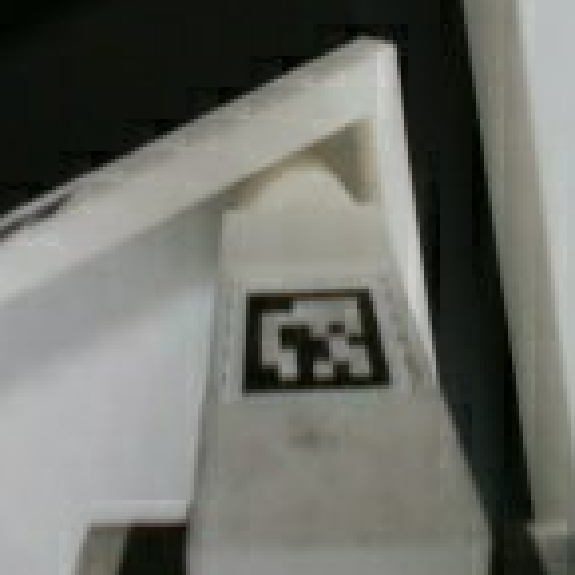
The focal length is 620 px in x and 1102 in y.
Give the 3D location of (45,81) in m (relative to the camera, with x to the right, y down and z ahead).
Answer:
(-0.057, -0.027, 0.146)

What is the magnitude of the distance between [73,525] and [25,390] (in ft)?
0.07

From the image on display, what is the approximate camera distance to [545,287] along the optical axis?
0.14m

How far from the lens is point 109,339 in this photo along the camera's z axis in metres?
0.15

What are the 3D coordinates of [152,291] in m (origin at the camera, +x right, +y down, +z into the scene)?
(-0.033, 0.001, 0.154)

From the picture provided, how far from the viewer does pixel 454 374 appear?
0.17 m

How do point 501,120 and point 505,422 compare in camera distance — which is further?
point 505,422

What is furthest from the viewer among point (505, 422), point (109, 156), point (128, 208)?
point (505, 422)

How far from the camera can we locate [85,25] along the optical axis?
14.5 centimetres

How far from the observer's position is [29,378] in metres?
0.15

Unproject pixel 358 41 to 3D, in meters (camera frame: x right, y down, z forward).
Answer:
(0.017, -0.032, 0.145)

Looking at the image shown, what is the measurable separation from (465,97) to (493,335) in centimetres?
3.7

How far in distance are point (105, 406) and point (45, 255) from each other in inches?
1.46

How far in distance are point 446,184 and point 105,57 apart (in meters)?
0.09

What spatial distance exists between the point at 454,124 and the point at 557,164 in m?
0.03

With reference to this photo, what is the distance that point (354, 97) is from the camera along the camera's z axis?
0.13m

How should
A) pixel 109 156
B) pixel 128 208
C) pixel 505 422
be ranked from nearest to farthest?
pixel 128 208 < pixel 109 156 < pixel 505 422

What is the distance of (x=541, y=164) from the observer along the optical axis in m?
0.13

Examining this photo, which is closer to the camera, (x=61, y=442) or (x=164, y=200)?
(x=164, y=200)

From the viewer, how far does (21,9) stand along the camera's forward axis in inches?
5.64

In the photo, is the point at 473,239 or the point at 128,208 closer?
the point at 128,208

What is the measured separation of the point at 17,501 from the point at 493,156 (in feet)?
0.42

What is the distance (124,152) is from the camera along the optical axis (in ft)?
0.49
